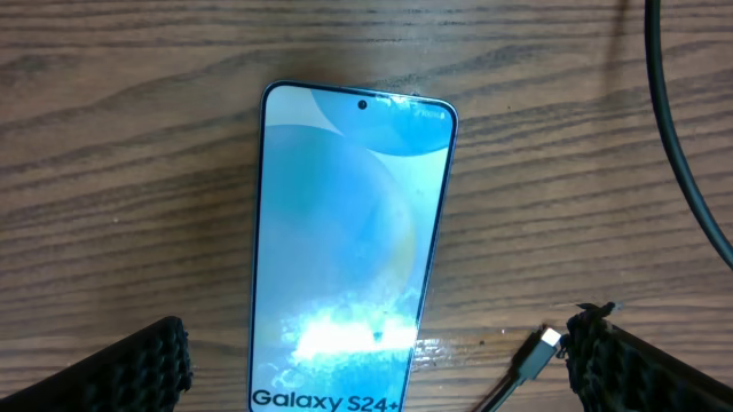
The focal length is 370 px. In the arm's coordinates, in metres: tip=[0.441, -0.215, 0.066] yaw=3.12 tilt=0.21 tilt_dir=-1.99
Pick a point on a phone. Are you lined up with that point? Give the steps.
Phone: at (357, 143)
Where the gripper would land: (352, 248)
Offset right in the picture ≈ 0.002 m
Offset up in the picture ≈ 0.044 m
Picture right, in the arm's axes = (cos(yaw), sin(yaw)) = (cos(3.12), sin(3.12)) = (-1.000, 0.022)
Picture up, in the arm's axes = (-sin(yaw), cos(yaw)) = (-0.022, -1.000)
Move = offset right × picture right + offset up × picture up = 0.002 × (-1.000, 0.022) + 0.044 × (-0.022, -1.000) = (-0.003, -0.044) m
Goal = tip + move = (0.441, -0.215) + (-0.003, -0.044) = (0.438, -0.259) m
Length of the move = √((-0.003)² + (-0.044)²) = 0.044 m
Lined up (within 0.02 m)? 0.044 ≥ 0.02, so no
